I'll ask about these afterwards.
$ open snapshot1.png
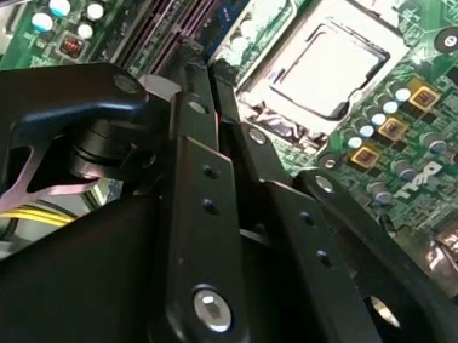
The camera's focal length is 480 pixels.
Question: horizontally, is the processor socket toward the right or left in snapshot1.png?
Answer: right

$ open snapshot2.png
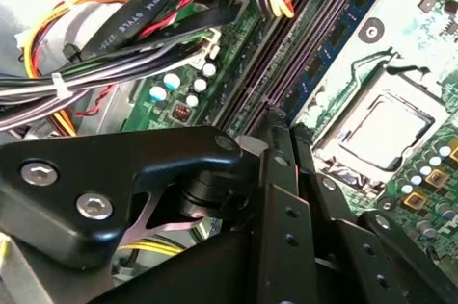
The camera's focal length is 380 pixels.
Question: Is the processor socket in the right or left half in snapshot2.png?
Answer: right

